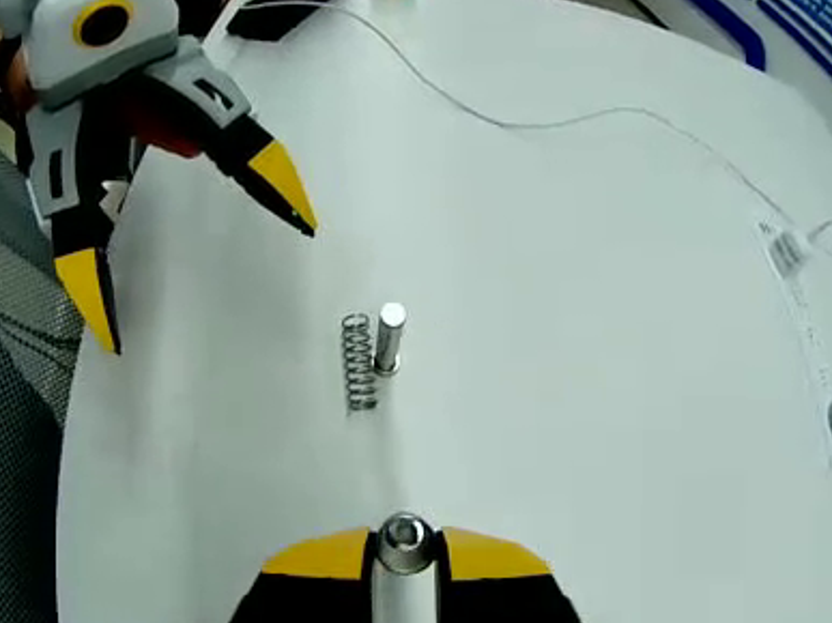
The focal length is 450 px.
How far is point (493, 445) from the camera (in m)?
0.233
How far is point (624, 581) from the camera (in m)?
0.201
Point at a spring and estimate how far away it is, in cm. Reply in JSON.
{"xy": [360, 379], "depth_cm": 24.0}
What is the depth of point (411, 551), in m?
0.114
